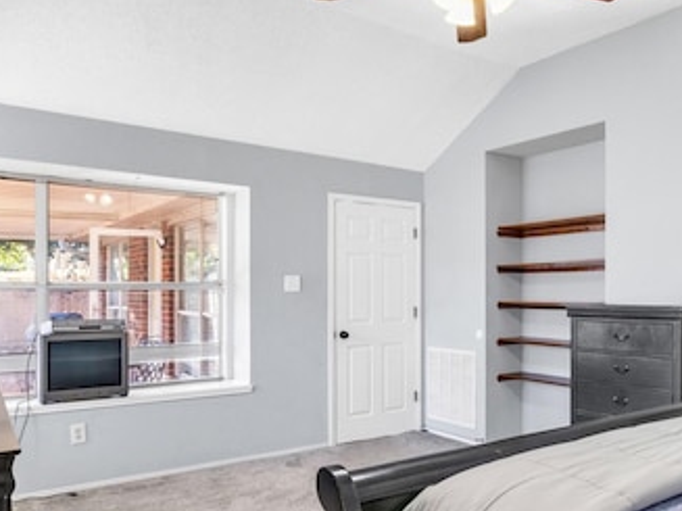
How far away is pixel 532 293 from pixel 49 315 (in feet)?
11.5

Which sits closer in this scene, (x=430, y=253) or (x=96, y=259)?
(x=96, y=259)

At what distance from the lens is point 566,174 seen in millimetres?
4741

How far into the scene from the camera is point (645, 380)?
3.16 meters

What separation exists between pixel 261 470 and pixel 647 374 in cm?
272

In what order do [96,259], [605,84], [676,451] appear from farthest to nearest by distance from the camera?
[96,259], [605,84], [676,451]

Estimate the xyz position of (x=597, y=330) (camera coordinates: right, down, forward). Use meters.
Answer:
(1.52, 0.44, 3.44)

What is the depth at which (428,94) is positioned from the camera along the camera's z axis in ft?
15.7

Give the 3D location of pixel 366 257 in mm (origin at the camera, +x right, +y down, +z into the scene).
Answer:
(243, 25, 5346)

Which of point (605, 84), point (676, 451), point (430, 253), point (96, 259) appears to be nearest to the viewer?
point (676, 451)

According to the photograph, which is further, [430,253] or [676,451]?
[430,253]

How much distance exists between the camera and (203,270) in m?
5.05

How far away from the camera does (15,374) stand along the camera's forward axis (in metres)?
4.34

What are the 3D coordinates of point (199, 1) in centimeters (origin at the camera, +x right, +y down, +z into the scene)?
(-74, -139, 370)

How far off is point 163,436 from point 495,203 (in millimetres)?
3012

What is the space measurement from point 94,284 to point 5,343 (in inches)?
24.2

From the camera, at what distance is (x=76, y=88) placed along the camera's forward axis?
13.6 ft

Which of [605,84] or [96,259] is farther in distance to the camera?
[96,259]

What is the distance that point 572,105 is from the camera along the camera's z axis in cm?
418

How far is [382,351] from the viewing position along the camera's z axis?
538 centimetres

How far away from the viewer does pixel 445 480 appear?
1.37 meters

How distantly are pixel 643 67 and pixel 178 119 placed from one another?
310 cm

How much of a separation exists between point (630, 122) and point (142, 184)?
340cm
